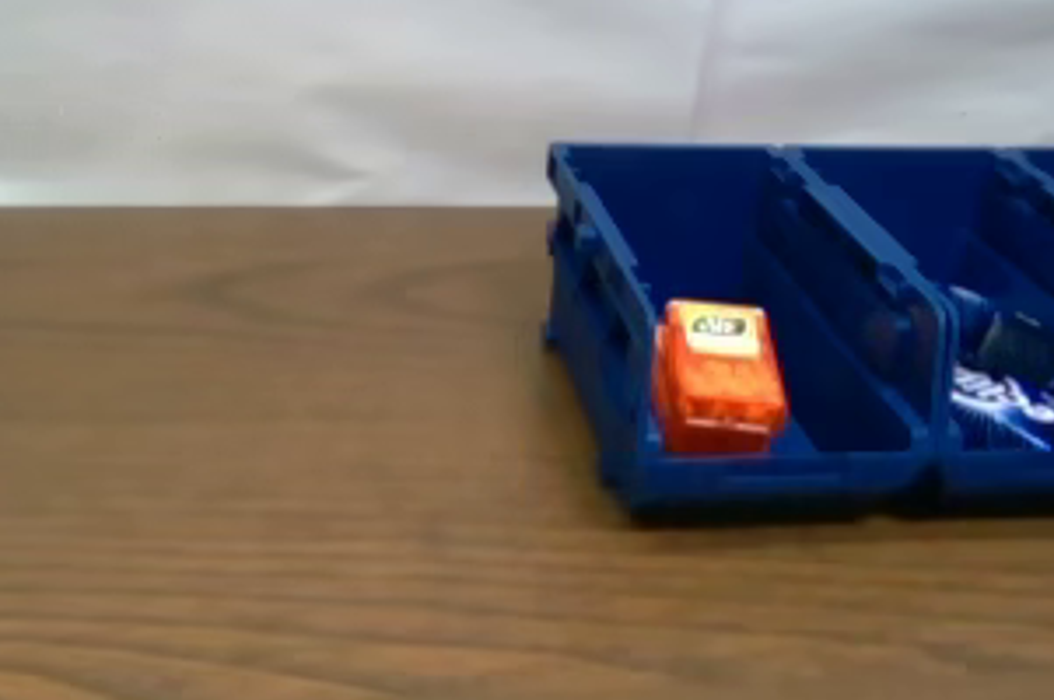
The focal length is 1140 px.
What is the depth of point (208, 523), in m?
0.385
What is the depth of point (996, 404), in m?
0.416
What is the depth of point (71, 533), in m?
0.377
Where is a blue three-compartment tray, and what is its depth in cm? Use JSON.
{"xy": [691, 211], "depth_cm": 47.8}
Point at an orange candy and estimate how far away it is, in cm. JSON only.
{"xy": [723, 397], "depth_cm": 37.9}
